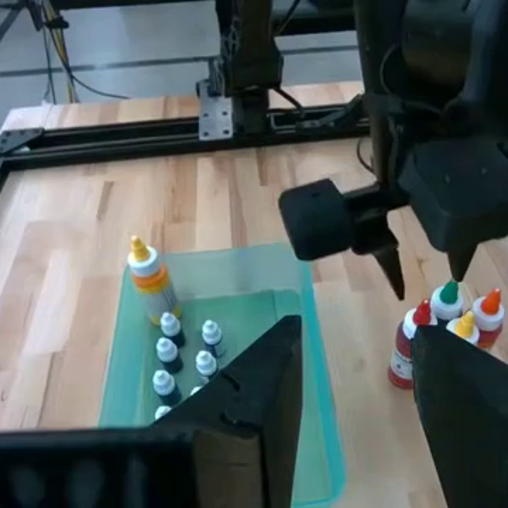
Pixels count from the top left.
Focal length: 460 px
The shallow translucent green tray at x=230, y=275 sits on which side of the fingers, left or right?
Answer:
left
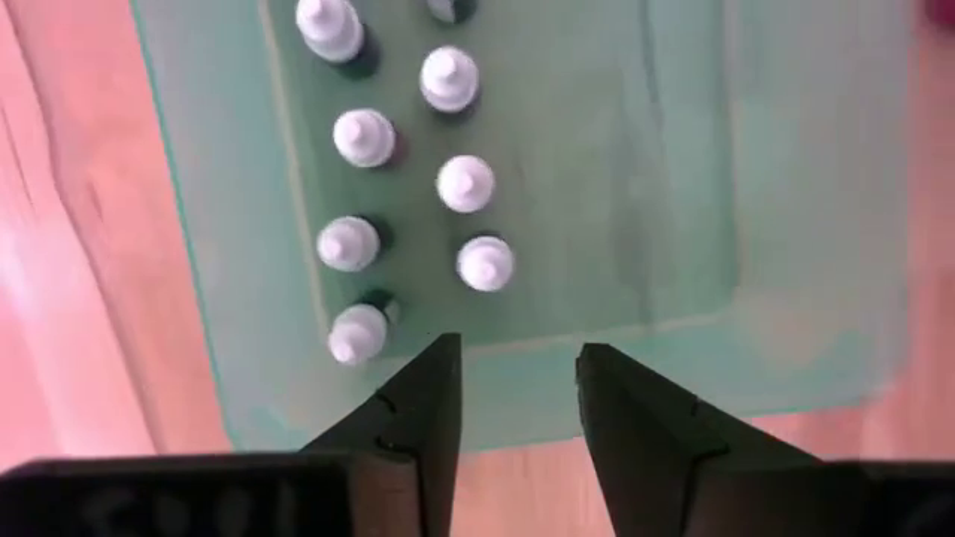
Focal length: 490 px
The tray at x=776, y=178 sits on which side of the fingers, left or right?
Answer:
right
